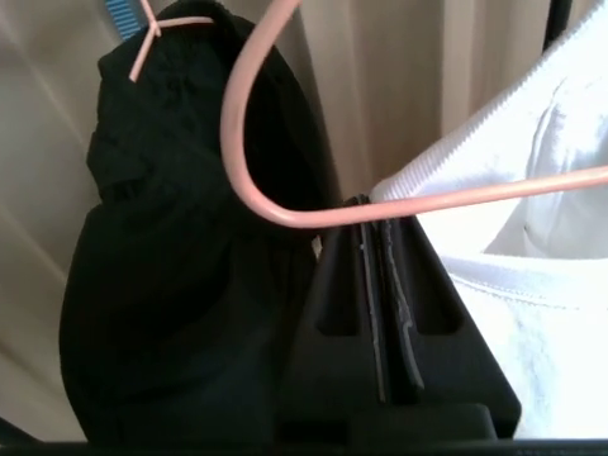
1. How far into the scene is the surface at 29,341, counting from the camera? Use centimetres.
68.4 cm
2. Between the surface at 380,43 and the surface at 72,77, what's closest to the camera?
the surface at 72,77
3. Which is nearest the camera out of the surface at 1,362 and the surface at 247,283?
the surface at 247,283
